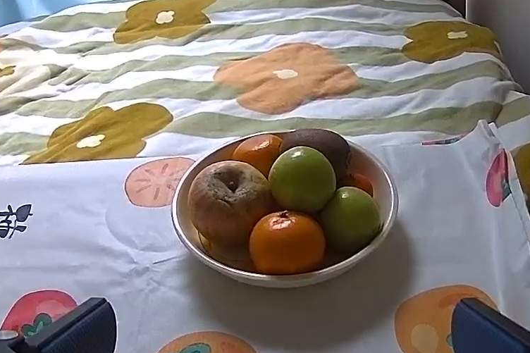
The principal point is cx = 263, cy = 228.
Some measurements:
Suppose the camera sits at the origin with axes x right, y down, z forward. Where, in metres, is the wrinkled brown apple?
(-0.040, 0.019, 0.422)
